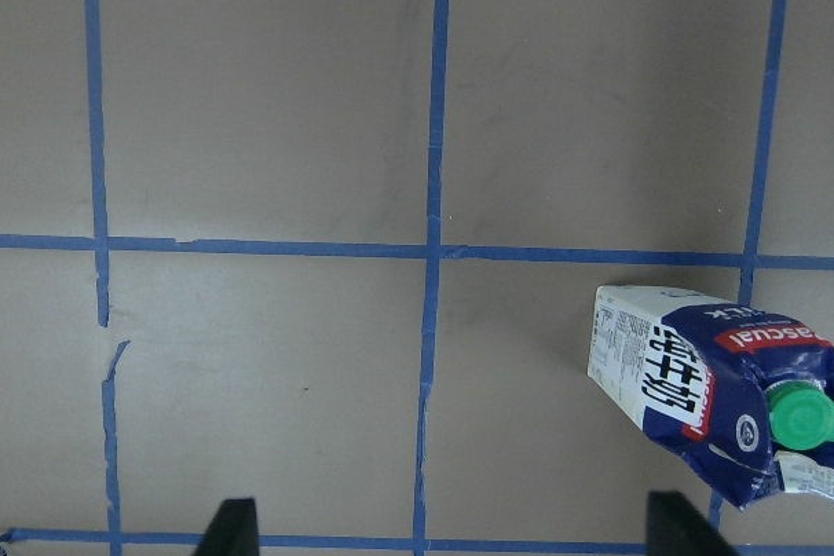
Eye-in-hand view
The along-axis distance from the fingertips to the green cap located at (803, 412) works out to 5.4 inches.
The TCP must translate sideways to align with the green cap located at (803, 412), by 6.9 inches right.
